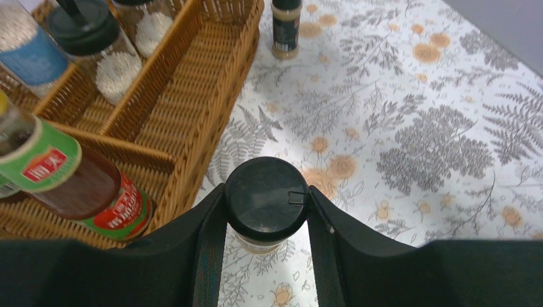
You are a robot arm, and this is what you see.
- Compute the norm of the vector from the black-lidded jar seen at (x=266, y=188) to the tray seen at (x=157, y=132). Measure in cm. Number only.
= 26.0
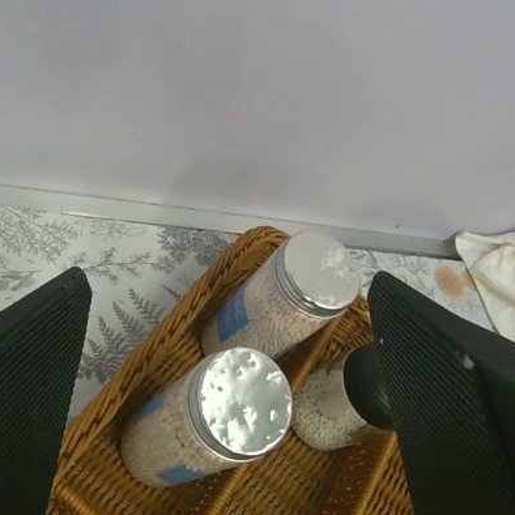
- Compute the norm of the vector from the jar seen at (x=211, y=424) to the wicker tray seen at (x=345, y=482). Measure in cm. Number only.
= 20.6
